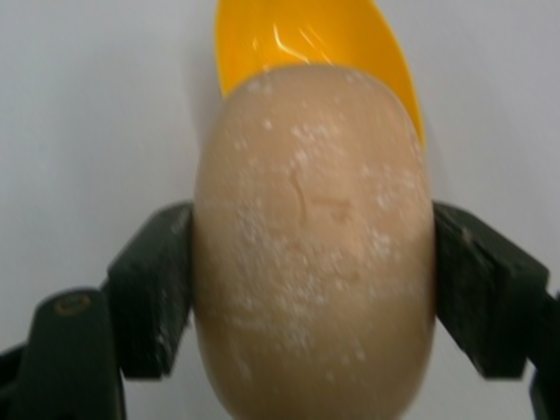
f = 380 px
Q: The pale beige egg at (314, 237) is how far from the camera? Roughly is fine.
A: 74mm, roughly.
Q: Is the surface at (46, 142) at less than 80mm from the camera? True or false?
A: false
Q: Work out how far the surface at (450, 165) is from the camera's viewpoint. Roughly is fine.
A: Approximately 202mm.
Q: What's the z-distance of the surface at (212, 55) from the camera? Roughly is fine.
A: 203mm, roughly.
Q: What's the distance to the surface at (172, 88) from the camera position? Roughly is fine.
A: 197mm.
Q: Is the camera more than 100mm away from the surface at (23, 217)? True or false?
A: true
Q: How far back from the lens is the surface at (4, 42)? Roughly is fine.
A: I'd estimate 195mm.
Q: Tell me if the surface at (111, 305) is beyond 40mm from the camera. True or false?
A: true
